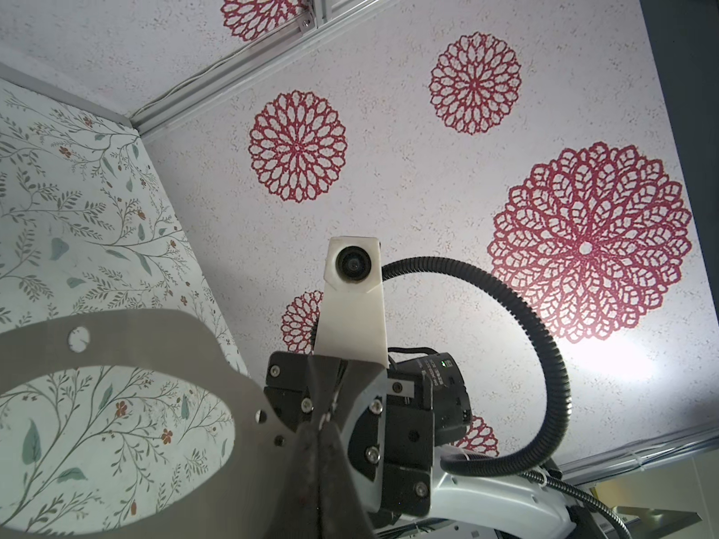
The range from the camera to the point at (x=203, y=73) is 55 cm.
From the look of it, the point at (x=106, y=199) is 39 cm from the camera.
Measured in 3D, the distance from the point at (x=228, y=201) to the point at (x=446, y=399) is 58 cm.
